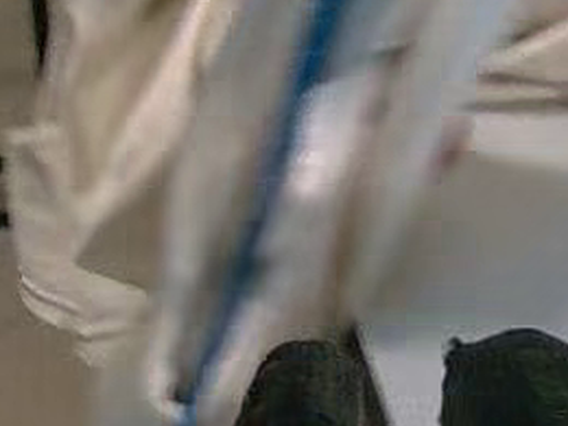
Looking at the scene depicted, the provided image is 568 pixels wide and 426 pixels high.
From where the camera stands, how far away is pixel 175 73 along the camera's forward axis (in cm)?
35.3

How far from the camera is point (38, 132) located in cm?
37.9

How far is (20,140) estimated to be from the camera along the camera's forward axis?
15.01 inches

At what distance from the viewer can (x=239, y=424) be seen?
0.08 metres

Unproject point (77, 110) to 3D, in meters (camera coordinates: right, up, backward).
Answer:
(-0.085, 0.042, -0.372)

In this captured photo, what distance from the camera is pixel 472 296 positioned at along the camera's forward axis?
27.8 cm

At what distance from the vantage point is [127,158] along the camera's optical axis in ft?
1.18

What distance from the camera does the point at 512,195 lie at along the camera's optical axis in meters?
0.33

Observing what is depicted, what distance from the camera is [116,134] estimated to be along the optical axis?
0.37 metres

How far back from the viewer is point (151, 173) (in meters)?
0.35
